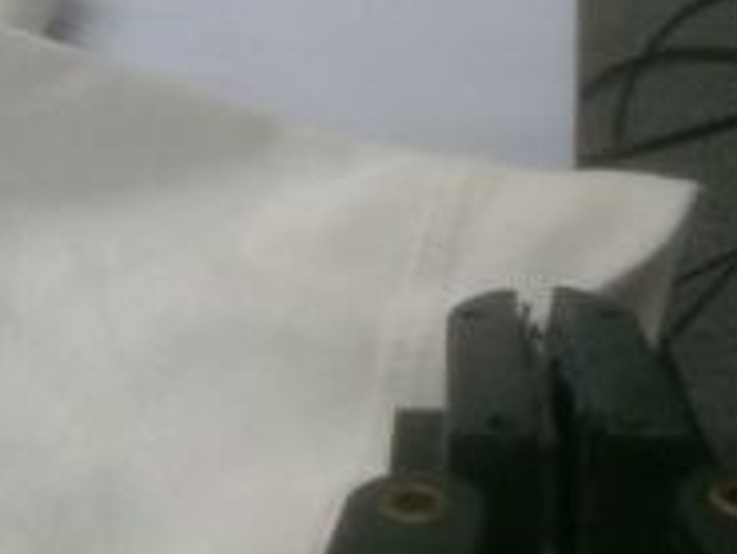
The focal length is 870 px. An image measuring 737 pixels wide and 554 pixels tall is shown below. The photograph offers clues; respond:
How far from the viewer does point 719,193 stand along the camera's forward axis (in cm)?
94.0

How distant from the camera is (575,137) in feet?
0.460

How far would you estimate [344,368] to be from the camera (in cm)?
9.9

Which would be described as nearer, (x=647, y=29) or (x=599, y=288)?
(x=599, y=288)

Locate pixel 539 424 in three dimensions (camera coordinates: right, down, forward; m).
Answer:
(0.016, 0.013, 0.076)

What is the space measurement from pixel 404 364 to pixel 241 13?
9.4 centimetres

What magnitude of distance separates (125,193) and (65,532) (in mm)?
45

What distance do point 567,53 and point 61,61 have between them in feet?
0.269

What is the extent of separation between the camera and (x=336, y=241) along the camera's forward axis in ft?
0.360

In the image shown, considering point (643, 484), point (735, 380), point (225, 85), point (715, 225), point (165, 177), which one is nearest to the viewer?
point (643, 484)

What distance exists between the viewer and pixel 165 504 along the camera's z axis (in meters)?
0.094

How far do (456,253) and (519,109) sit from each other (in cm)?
5.0

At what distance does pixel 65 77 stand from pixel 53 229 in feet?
0.064

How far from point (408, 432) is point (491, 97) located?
7.9 centimetres

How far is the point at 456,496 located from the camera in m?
0.069

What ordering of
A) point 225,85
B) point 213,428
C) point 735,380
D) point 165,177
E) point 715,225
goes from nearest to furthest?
1. point 213,428
2. point 165,177
3. point 225,85
4. point 735,380
5. point 715,225

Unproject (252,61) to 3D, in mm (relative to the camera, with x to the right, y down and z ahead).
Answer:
(-20, -38, 158)

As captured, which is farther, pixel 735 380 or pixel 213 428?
pixel 735 380

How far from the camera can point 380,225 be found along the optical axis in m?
0.109

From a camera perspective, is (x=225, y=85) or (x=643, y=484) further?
(x=225, y=85)

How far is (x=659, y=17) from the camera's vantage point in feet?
3.580

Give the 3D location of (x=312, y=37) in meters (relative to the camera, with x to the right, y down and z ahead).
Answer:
(-0.010, -0.043, 0.159)

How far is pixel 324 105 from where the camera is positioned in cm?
14.9
